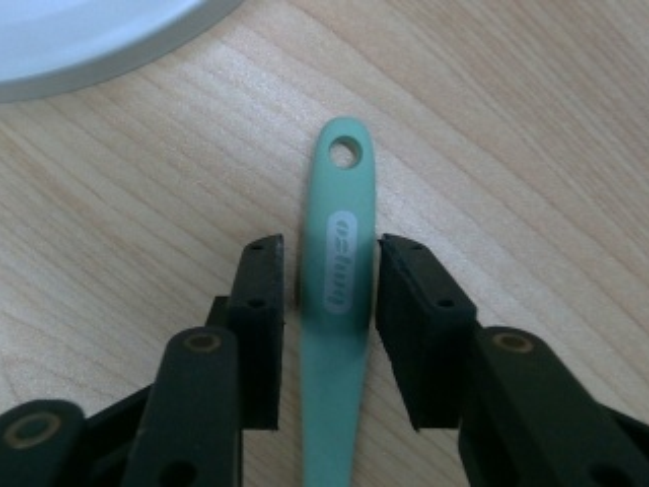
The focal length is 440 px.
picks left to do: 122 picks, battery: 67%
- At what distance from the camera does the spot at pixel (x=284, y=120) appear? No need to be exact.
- 111 mm
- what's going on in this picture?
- a black two-fingered gripper is positioned around a mint-green handle with a hole in its end, on a light wood-grain surface with part of a pale rounded object in the top left corner.
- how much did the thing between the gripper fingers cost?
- can't tell from the photo
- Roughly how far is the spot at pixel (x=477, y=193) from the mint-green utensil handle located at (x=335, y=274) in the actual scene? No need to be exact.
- 49 mm
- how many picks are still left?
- there are 122 picks left.
